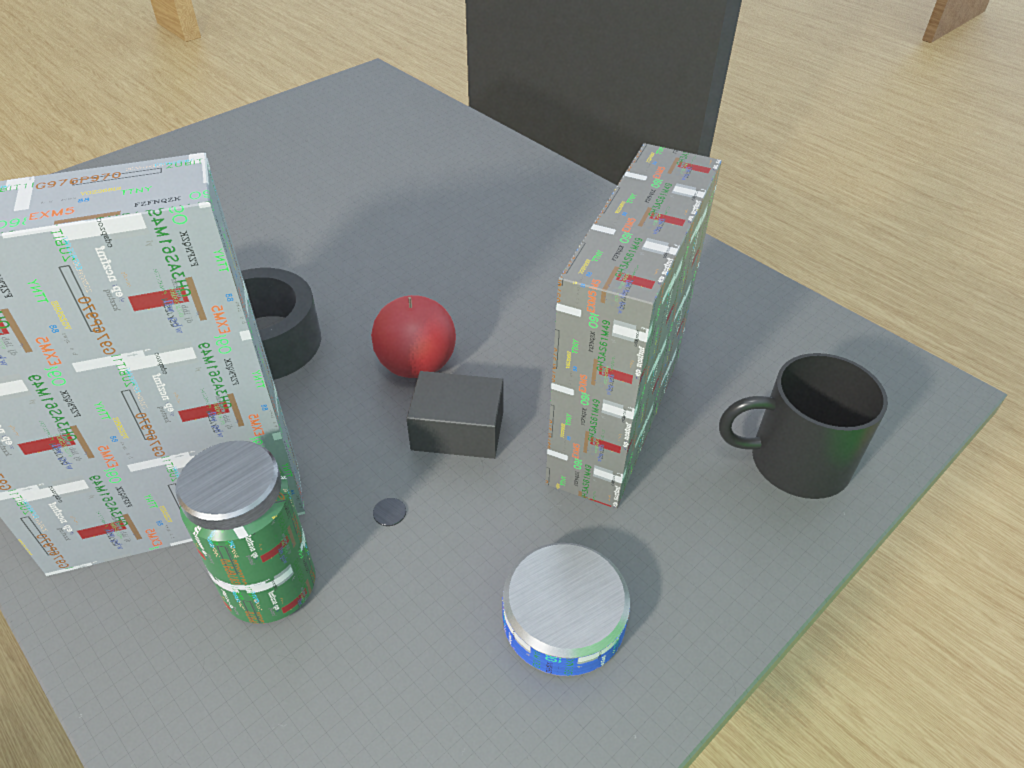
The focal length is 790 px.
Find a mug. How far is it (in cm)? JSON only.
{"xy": [803, 441], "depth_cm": 58.7}
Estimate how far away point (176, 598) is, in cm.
56.0
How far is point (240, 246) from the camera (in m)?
0.851
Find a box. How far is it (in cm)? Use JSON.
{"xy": [456, 414], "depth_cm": 62.9}
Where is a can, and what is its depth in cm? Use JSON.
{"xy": [565, 609], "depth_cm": 51.8}
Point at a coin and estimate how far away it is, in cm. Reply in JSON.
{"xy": [389, 512], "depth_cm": 61.0}
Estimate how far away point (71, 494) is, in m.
0.523
